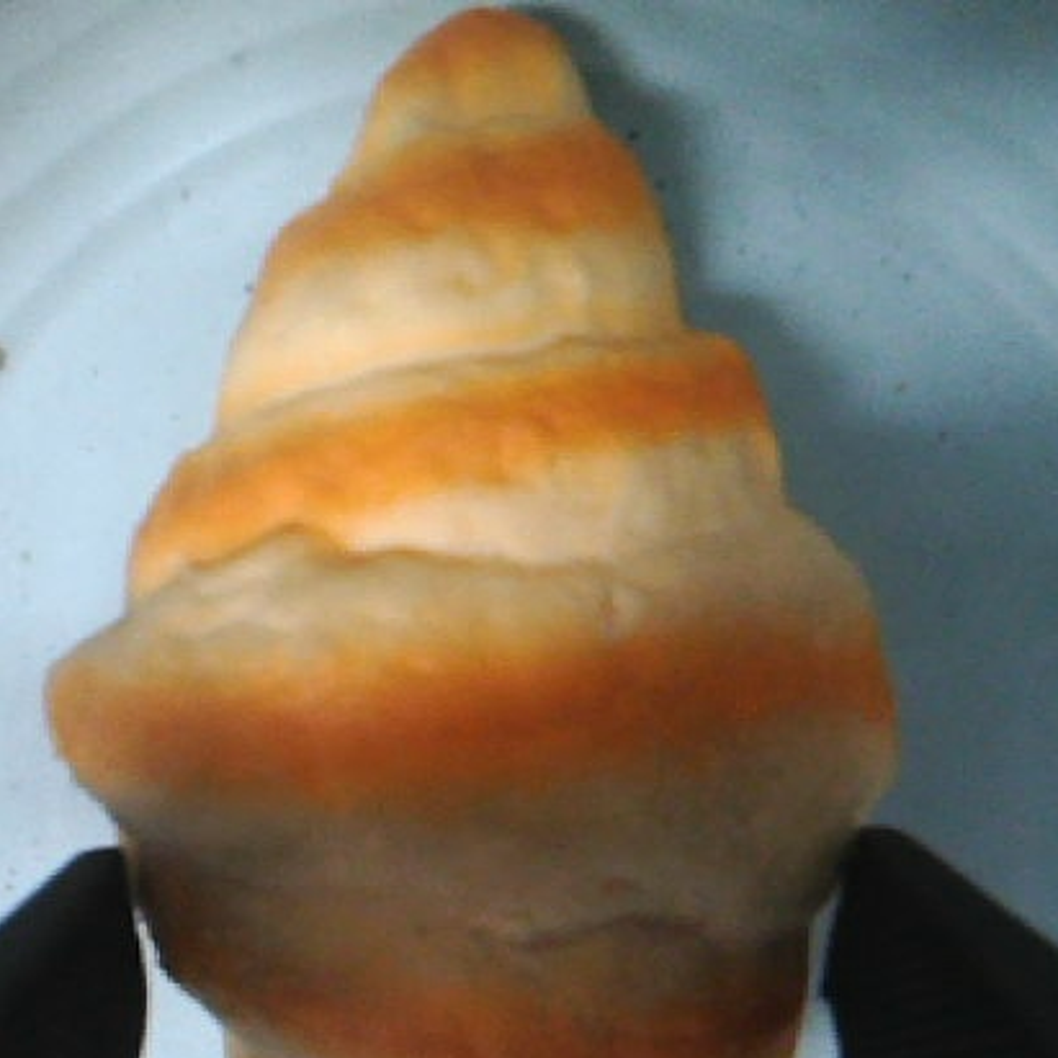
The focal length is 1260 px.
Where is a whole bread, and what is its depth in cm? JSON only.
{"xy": [480, 722], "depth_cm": 10.5}
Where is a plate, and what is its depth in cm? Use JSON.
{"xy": [1000, 238], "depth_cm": 14.2}
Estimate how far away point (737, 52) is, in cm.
14.1
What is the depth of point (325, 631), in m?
0.106
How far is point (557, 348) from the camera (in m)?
0.116
